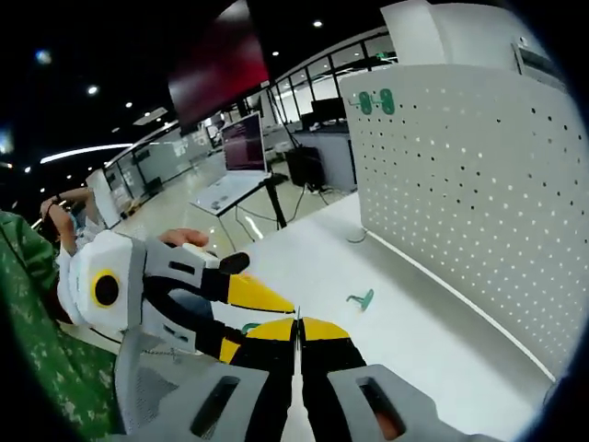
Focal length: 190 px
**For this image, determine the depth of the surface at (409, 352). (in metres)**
approximately 0.221 metres

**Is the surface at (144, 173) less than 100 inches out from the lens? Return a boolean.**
false

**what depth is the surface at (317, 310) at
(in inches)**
approximately 13.4 inches

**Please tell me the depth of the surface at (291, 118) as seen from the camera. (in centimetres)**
approximately 519.7 centimetres

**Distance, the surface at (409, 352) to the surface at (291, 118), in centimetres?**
approximately 609.5 centimetres

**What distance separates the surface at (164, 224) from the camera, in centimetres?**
approximately 332.5 centimetres

